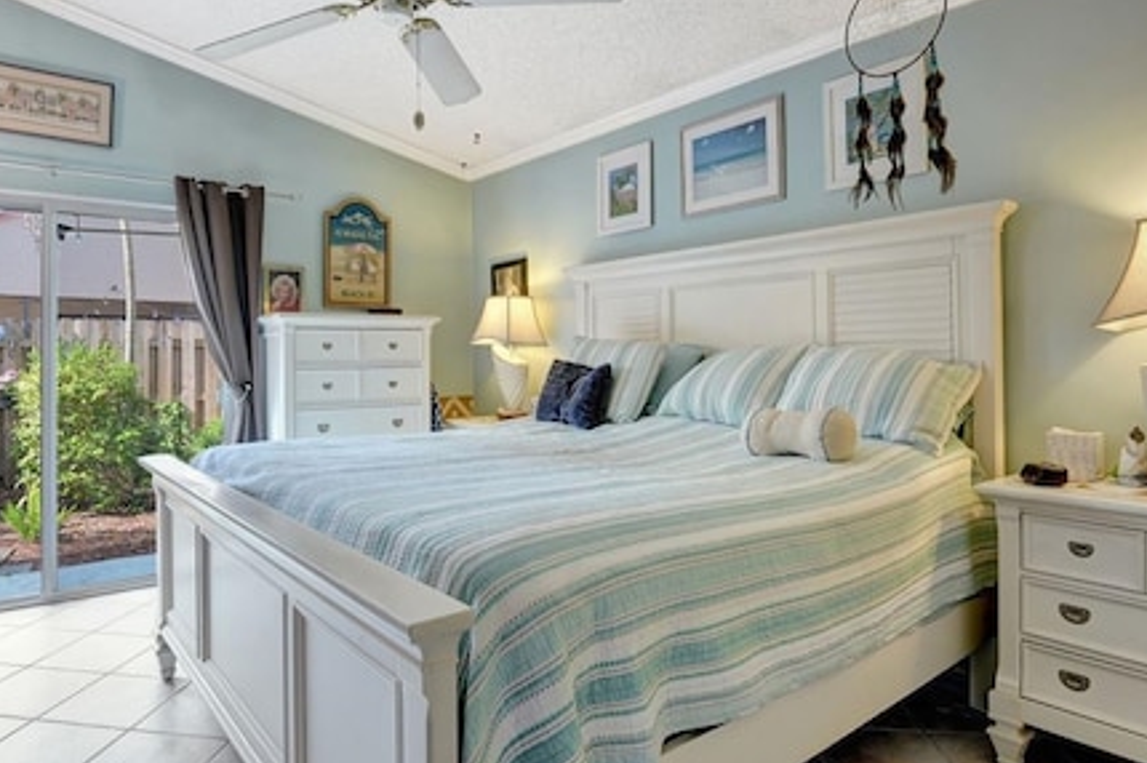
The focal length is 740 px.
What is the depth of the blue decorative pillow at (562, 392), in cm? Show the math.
Edges: (572, 361), (538, 420)
True size ≈ 31.6 cm
Size in pixels = √((572 - 538)² + (420 - 361)²) = 68 px
Depth = focal length × true size / size in pixels = 740 × 31.6 / 68 = 343.9 cm
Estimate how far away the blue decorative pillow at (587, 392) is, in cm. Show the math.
Edges: (598, 364), (585, 430)
True size ≈ 29.1 cm
Size in pixels = √((598 - 585)² + (430 - 364)²) = 67 px
Depth = focal length × true size / size in pixels = 740 × 29.1 / 67 = 321.4 cm
